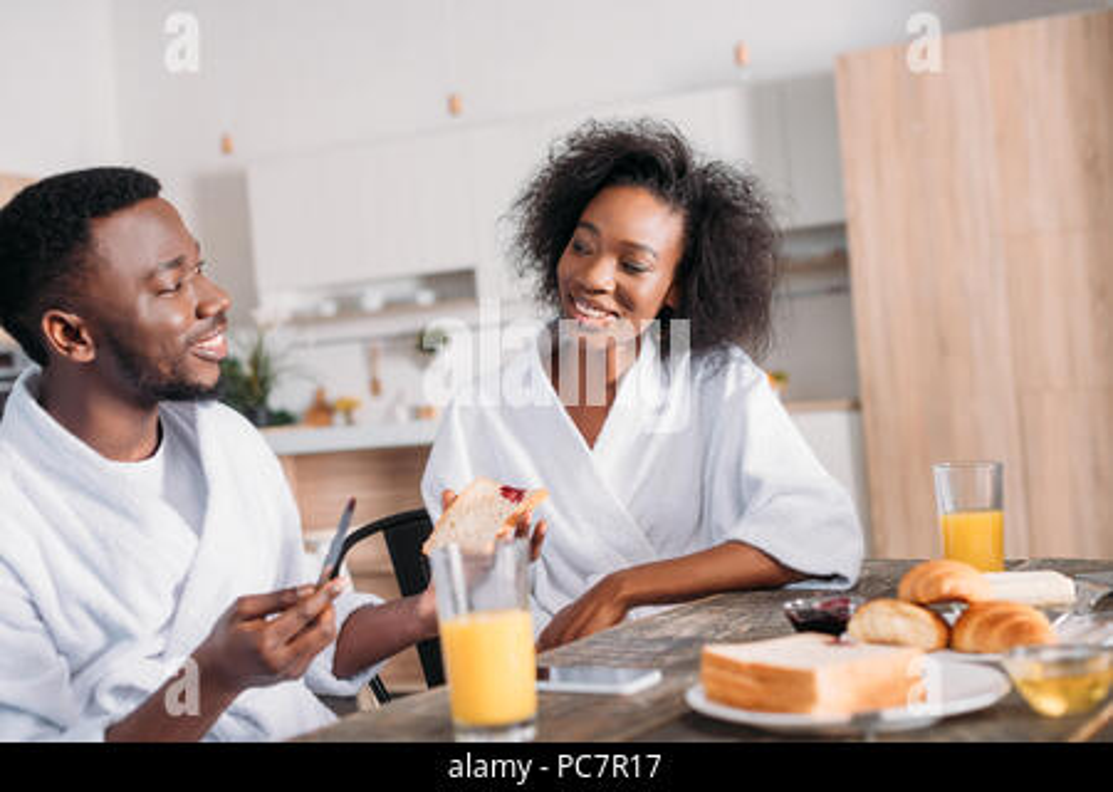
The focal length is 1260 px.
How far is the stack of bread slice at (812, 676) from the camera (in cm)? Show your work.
Endpoints: (699, 667), (924, 683)
True span ≈ 16.6 cm
Span in the image = √((924 − 699)² + (683 − 667)²) = 226 px
Depth = focal length × true span / span in the image = 1260 × 16.6 / 226 = 92.5 cm
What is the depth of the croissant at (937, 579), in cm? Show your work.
Endpoints: (896, 593), (989, 586)
True span ≈ 8.8 cm
Span in the image = √((989 − 896)² + (593 − 586)²) = 93 px
Depth = focal length × true span / span in the image = 1260 × 8.8 / 93 = 119.2 cm
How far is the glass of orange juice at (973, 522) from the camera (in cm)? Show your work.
Endpoints: (981, 461), (984, 571)
True span ≈ 13.7 cm
Span in the image = √((984 − 981)² + (571 − 461)²) = 110 px
Depth = focal length × true span / span in the image = 1260 × 13.7 / 110 = 156.9 cm
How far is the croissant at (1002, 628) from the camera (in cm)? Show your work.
Endpoints: (950, 632), (1054, 632)
True span ≈ 9.0 cm
Span in the image = 1054 − 950 = 104 px
Depth = focal length × true span / span in the image = 1260 × 9.0 / 104 = 109.0 cm
